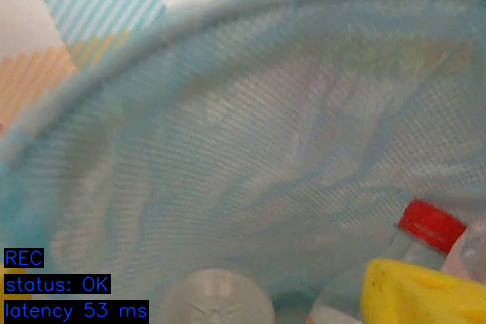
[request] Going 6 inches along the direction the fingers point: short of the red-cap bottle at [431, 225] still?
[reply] No.
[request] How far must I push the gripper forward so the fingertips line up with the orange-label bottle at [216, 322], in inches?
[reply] Ignoring sideways offset, the orange-label bottle at [216, 322] is ahead of the fingertips along the approach axis by 3.7 inches.
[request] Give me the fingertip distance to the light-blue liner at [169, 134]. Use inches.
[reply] The separation between the fingertips and the light-blue liner at [169, 134] measures 4.4 inches.
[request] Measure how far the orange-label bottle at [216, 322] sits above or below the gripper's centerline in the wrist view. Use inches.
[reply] According to the wrist camera, the orange-label bottle at [216, 322] sits relative to the claw's center line at 4.9 inches down.
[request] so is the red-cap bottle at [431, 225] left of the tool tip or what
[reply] No.
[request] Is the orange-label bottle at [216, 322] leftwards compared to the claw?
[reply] No.
